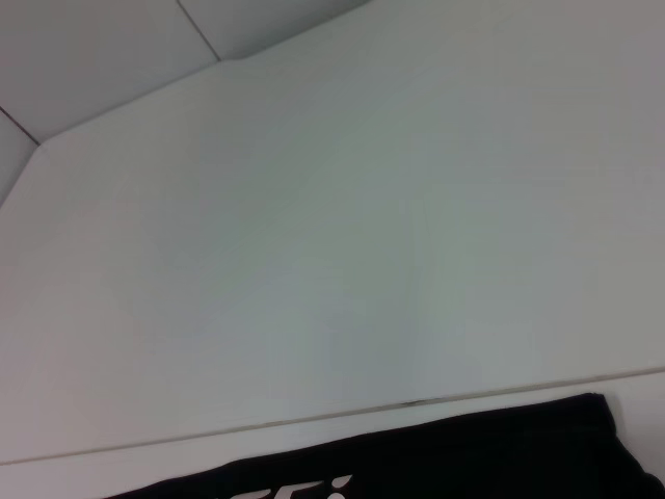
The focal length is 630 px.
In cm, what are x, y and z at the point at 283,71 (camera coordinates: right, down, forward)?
(-7.2, -23.1, 81.2)

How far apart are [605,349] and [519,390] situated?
0.054 metres

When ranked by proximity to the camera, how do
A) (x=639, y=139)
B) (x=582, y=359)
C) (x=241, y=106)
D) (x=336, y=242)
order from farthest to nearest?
(x=241, y=106)
(x=336, y=242)
(x=639, y=139)
(x=582, y=359)

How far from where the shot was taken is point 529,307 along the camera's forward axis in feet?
1.348

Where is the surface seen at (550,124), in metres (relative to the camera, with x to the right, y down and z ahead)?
(0.170, -0.102, 0.510)

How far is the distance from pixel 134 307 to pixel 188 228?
10.3 centimetres

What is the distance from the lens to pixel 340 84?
2.360 feet

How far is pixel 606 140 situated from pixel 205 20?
594 mm

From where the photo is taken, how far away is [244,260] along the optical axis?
595 mm

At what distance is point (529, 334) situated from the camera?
39.8 cm

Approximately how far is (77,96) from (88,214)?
10.78 inches

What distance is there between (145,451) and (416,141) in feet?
1.152

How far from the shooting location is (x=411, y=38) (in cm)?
70.2

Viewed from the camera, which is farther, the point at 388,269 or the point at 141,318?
the point at 141,318

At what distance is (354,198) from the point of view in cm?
57.3

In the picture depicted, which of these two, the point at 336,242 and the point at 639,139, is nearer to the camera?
the point at 639,139

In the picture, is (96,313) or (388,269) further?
(96,313)

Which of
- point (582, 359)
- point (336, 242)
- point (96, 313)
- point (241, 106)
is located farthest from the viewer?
point (241, 106)

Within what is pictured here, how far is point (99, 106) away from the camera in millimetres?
1011

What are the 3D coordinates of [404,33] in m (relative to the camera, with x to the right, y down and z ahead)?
(0.074, -0.247, 0.719)

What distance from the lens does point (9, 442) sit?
0.597 metres

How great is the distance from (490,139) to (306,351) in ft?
0.773

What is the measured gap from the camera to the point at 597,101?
1.641ft
